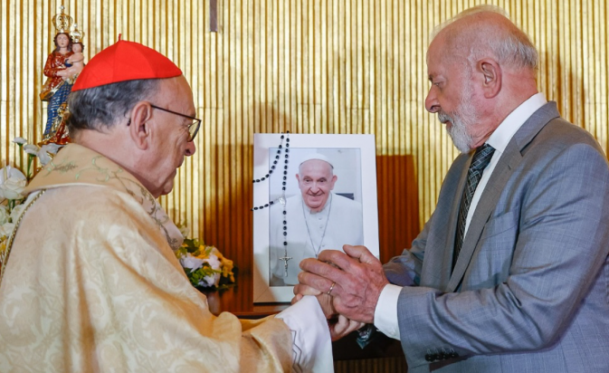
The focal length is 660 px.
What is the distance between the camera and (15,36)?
2.97 meters

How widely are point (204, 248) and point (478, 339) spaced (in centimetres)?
139

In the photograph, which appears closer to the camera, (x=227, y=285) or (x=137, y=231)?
(x=137, y=231)

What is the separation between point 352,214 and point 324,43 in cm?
93

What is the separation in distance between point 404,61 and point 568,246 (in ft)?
5.80

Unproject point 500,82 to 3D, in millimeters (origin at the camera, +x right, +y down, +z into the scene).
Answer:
(621, -328, 2079)

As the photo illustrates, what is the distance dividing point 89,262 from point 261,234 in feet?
4.28

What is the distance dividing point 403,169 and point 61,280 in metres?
2.16

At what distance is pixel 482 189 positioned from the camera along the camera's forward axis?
2114 millimetres

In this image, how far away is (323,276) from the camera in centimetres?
214

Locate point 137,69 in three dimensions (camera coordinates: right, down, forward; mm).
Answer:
(-437, -307, 1726)

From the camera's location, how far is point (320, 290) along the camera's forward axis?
211 cm

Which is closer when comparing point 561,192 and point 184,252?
point 561,192

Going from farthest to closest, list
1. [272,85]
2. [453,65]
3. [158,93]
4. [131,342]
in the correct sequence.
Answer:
[272,85], [453,65], [158,93], [131,342]

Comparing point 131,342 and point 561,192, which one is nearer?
point 131,342

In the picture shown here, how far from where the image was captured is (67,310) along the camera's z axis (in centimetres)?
139

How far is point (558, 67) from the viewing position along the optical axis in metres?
3.39

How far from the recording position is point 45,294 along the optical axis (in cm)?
141

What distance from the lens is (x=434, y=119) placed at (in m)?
3.30

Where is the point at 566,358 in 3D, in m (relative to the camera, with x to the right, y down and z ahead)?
(0.70, 0.46, 1.77)

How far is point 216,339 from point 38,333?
0.38m

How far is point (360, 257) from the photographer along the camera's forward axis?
7.31 feet

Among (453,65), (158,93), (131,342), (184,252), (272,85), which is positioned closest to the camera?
(131,342)
